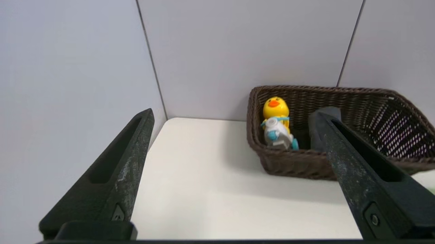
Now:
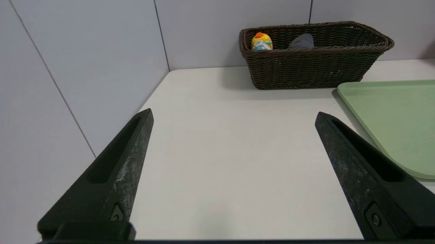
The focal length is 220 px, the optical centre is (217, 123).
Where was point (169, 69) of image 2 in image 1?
[166, 117]
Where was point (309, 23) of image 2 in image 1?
[338, 85]
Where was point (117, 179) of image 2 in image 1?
on the gripper
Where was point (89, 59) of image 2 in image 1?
[46, 183]
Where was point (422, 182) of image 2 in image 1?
out of view
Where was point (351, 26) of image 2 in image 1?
[391, 97]
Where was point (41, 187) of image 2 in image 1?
out of view
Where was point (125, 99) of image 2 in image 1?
hidden
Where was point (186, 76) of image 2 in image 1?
[185, 132]
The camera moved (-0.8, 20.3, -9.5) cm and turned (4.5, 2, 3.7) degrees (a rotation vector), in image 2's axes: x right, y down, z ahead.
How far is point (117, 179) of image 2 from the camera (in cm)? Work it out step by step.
Same point in image 1: it moves with the camera, so can't triangulate
Depth ~ 7.6 cm
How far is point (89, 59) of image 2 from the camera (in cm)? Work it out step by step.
Same point in image 1: (46, 183)
Lens distortion: small
With the camera's turn undone = (46, 183) rotated by (-4.5, -2, -3.7) degrees = (33, 216)
Disparity in y = 216 - 59 = 157 px
Pixels from centre = 216 - 123 = 93 px
Depth = (focal length * move down - pixels from centre * move ahead) / disparity = (220 * 20.3 - 93 * (-9.5)) / 157 = (4466 - (-883.5)) / 157 = 5349.5 / 157 = 34.1 cm
